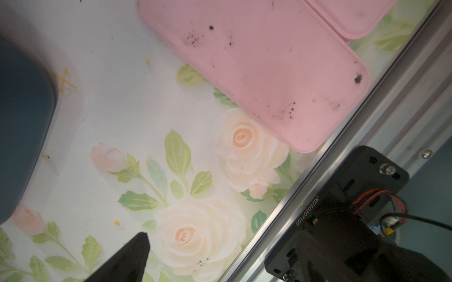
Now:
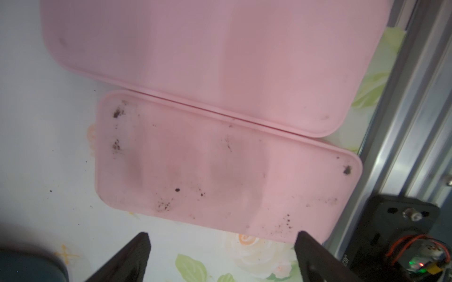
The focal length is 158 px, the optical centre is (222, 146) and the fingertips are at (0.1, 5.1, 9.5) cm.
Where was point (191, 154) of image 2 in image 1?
out of view
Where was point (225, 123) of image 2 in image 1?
out of view
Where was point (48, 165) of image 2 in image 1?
out of view
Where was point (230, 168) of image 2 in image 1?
[265, 26]
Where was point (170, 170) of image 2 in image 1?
[213, 4]
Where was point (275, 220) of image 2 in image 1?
[281, 103]
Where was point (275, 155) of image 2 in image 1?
[306, 34]
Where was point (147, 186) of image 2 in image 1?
[187, 11]
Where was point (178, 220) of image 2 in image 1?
[197, 64]
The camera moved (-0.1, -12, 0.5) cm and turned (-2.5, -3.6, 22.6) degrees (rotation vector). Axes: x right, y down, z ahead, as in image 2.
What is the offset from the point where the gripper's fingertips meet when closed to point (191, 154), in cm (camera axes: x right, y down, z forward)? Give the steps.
Same point in image 1: out of view, so can't triangulate
Depth by eye: about 11.4 cm
Right of the camera = (x - centre x) * depth / focal length = (191 - 222) * 11.4 / 158 = -2.2 cm
Down from the camera = (y - centre y) * depth / focal length = (154 - 146) * 11.4 / 158 = 0.6 cm
Offset = (right, down, depth) - fingertips = (-2.2, 0.6, 11.4) - (0.1, 5.1, 9.5) = (-2.3, -4.5, 1.9) cm
Between the fingers? no
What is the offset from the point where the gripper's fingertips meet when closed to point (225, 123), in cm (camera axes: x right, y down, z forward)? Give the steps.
Same point in image 1: out of view, so can't triangulate
Depth by eye: about 10.7 cm
Right of the camera = (x - centre x) * depth / focal length = (225 - 222) * 10.7 / 158 = 0.2 cm
Down from the camera = (y - centre y) * depth / focal length = (123 - 146) * 10.7 / 158 = -1.6 cm
Offset = (right, down, depth) - fingertips = (0.2, -1.6, 10.7) - (0.1, 5.1, 9.5) = (0.1, -6.7, 1.2) cm
Between the fingers? no
